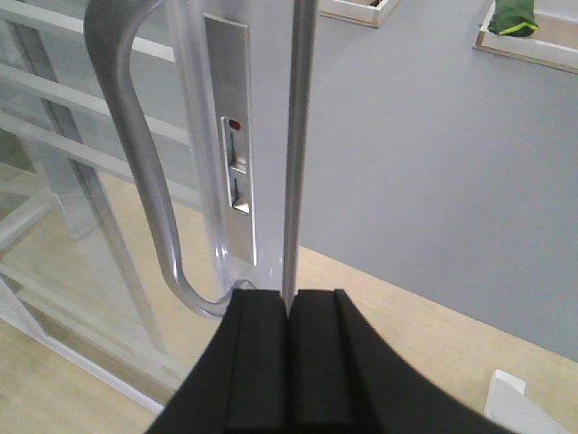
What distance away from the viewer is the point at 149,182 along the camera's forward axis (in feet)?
1.050

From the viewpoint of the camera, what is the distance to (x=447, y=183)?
163.2cm

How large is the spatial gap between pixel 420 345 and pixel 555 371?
336 mm

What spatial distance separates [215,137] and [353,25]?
235.1 centimetres

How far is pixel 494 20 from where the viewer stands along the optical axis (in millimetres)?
2329

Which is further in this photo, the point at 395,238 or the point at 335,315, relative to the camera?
the point at 395,238

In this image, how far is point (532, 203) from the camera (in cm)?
157.5

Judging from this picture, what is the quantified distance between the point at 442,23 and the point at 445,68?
1.589 feet

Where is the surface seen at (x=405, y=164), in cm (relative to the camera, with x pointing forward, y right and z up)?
(169.6, 42.6, 13.8)

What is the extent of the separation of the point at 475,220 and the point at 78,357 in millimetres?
1247

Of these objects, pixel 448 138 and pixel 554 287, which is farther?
pixel 448 138

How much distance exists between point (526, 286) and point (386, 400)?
1.470 metres

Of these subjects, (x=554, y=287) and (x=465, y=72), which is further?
(x=465, y=72)

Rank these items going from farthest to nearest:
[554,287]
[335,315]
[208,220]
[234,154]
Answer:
[554,287]
[208,220]
[234,154]
[335,315]

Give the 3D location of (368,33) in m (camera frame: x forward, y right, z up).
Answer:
(2.390, 0.401, 0.884)

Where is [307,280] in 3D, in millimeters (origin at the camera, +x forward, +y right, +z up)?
(1318, 45, -236)

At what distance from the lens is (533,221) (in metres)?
1.520

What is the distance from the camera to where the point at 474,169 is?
5.540 feet

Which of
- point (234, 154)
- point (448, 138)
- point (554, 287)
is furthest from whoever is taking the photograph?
point (448, 138)

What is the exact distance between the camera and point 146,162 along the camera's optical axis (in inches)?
12.06

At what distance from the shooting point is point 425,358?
3.804ft

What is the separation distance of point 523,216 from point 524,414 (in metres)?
0.799

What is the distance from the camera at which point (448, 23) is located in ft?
8.170
